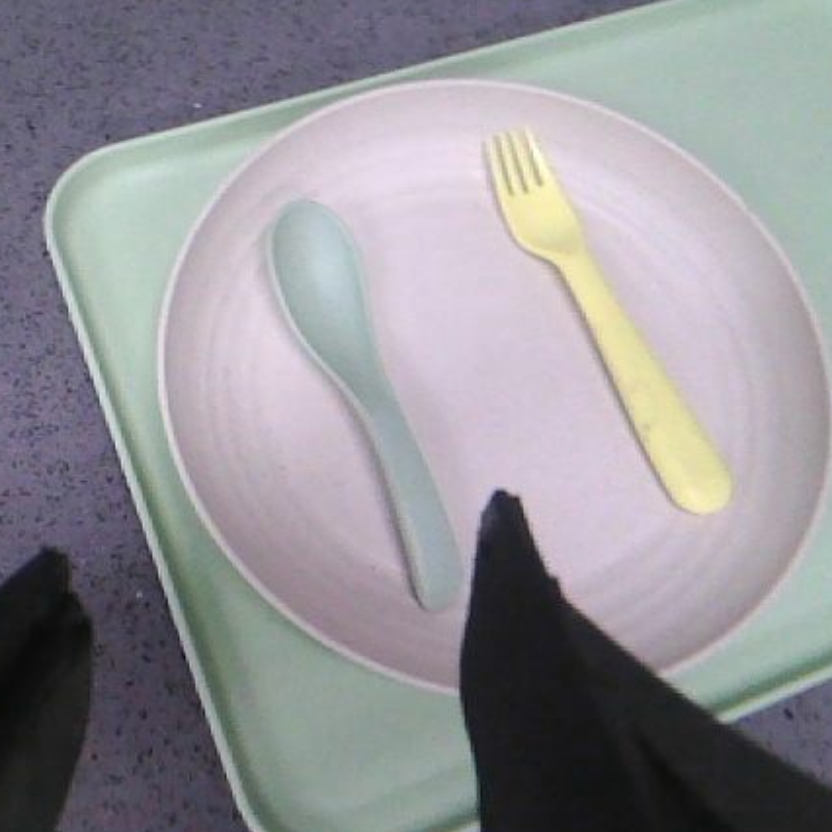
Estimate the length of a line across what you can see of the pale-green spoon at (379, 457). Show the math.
Actual span ≈ 15.4 cm
Endpoints: (295, 204), (430, 610)
Span in the image = sqrt((430 - 295)^2 + (610 - 204)^2) = 428 px
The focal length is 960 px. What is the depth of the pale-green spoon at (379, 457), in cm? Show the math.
Distance from the camera = focal length * actual span / span in the image = 960 * 15.4 / 428 = 34.5 cm
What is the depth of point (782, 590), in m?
0.329
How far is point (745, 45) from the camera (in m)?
0.423
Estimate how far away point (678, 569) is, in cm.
32.7
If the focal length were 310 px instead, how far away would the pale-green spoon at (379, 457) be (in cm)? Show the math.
Distance from the camera = focal length * actual span / span in the image = 310 * 15.4 / 428 = 11.2 cm
